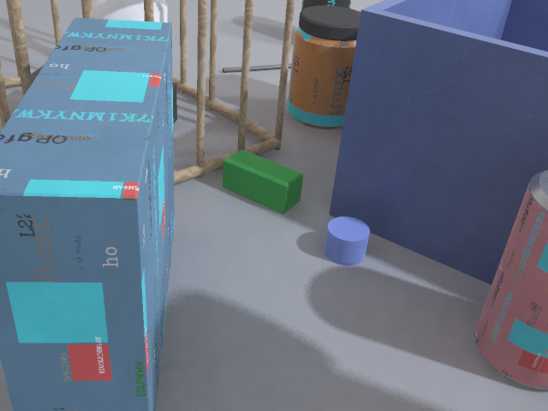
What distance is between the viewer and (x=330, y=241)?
448 mm

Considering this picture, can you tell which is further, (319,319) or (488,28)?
(488,28)

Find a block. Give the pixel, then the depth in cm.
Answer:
[262,181], 49.6 cm

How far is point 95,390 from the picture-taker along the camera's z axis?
0.902 feet

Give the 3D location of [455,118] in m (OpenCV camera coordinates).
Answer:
(0.122, -0.058, 0.406)

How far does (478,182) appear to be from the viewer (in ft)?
1.37

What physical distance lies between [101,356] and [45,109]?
11.3 centimetres

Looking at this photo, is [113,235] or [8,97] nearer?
[113,235]

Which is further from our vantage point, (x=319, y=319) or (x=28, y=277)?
(x=319, y=319)

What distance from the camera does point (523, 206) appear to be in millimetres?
335

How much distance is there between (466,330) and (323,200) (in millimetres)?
172

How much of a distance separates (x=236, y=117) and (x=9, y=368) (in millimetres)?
402

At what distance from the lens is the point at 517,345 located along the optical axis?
35.3cm

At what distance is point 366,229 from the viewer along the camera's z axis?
452 millimetres

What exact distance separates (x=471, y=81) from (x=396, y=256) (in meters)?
0.14

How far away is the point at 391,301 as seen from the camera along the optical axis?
42.1 cm

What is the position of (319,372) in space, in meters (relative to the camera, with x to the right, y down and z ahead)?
(0.028, 0.100, 0.363)

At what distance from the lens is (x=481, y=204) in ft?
1.39
